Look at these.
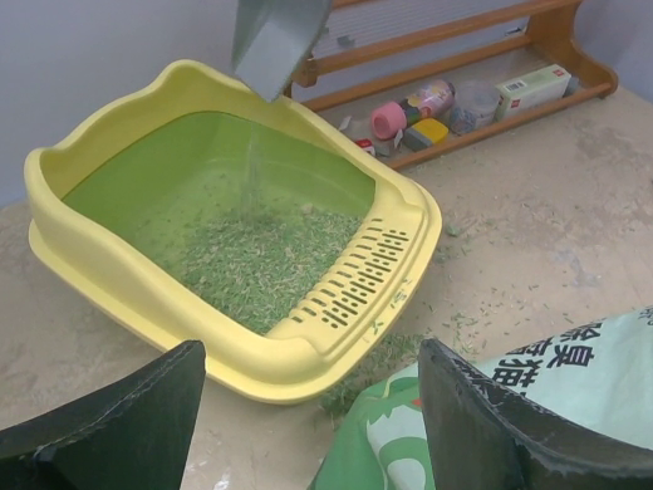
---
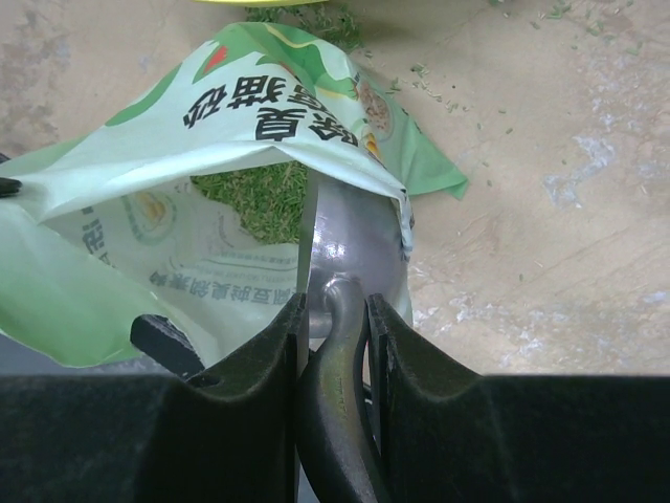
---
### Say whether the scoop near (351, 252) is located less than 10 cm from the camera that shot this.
No.

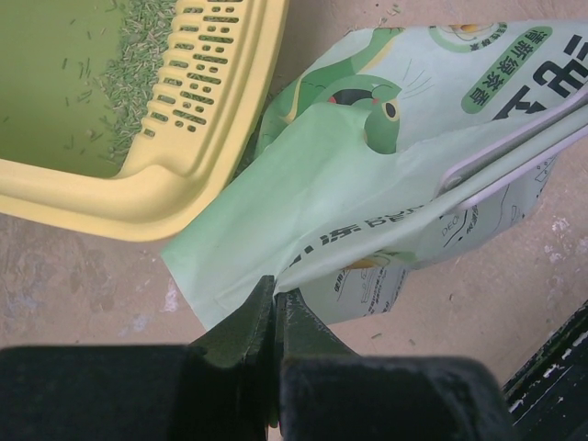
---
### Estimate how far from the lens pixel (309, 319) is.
9.6 cm.

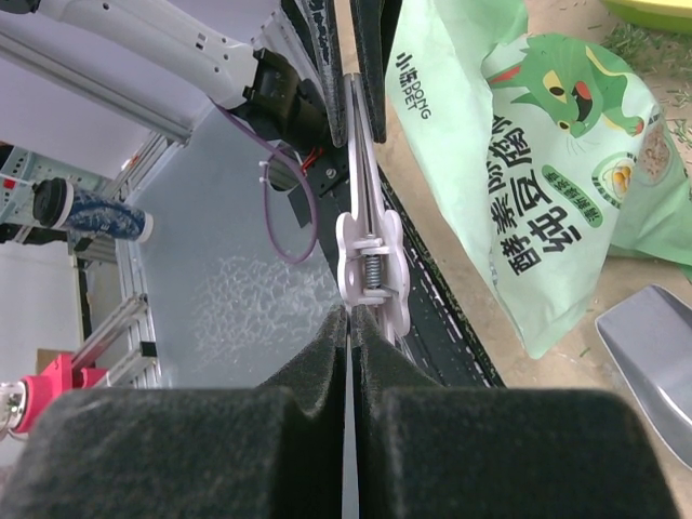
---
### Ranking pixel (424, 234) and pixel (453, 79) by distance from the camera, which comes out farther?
Pixel (424, 234).

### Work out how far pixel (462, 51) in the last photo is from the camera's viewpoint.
27.2 cm.

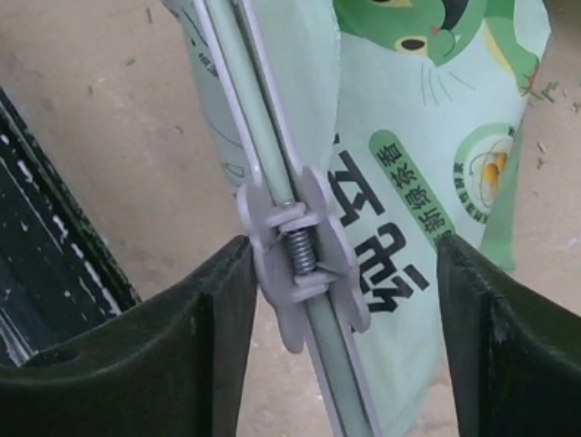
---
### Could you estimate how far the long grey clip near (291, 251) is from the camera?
15.2 cm.

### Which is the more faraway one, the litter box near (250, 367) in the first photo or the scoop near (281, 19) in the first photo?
The scoop.

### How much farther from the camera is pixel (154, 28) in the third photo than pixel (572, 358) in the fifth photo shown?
24.1 cm.

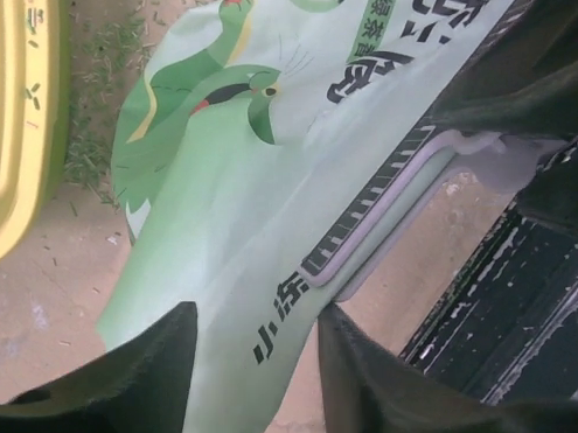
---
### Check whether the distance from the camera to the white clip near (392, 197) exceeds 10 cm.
Yes.

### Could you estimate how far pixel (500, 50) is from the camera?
10.1 cm.

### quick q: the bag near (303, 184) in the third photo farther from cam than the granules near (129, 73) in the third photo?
No.

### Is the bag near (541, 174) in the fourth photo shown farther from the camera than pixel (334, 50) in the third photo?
Yes.

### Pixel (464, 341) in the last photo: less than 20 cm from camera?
No.

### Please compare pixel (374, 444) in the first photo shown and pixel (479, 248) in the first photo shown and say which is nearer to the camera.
Pixel (374, 444) in the first photo shown.

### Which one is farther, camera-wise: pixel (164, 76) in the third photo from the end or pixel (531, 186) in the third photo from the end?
Pixel (164, 76) in the third photo from the end.

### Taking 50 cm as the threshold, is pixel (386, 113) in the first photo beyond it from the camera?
Yes.

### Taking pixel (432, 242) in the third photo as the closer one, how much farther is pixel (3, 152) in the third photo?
19.8 cm.

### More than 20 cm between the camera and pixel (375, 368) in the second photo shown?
No.

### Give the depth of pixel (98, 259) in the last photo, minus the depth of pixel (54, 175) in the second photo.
15.0 cm.

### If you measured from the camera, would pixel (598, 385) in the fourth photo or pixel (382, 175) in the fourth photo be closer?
Pixel (598, 385) in the fourth photo.

